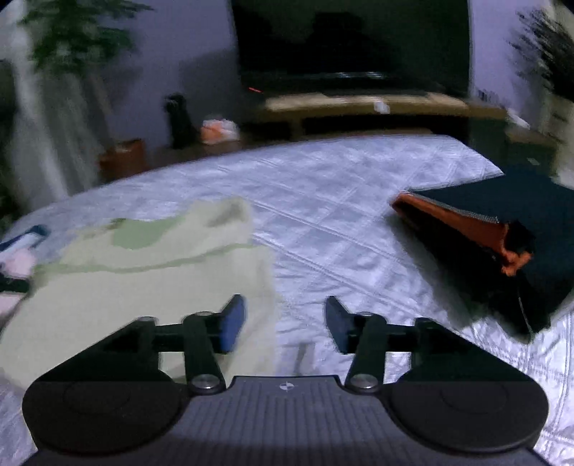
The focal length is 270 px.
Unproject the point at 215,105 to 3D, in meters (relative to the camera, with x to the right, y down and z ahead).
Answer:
(-0.367, -0.686, 1.196)

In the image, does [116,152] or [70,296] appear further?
[116,152]

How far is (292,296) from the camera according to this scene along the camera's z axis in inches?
8.63

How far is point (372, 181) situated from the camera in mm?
356

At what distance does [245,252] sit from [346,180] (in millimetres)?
187

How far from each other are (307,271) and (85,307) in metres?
0.24

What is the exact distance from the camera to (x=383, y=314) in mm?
192

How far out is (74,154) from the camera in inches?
35.13

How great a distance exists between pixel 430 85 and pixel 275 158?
0.99 m

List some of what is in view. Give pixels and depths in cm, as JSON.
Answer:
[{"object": "bed", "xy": [358, 201], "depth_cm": 32.0}]

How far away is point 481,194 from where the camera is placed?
0.21 meters

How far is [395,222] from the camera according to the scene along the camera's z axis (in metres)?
0.28

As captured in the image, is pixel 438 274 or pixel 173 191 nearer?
pixel 438 274

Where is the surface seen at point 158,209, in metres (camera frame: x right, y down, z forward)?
(-0.195, -0.047, 0.369)

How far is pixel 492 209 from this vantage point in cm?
16.8

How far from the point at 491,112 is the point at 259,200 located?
46.81 inches

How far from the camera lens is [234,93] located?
1.17 m

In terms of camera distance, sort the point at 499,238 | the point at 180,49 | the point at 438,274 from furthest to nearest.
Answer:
the point at 180,49
the point at 438,274
the point at 499,238
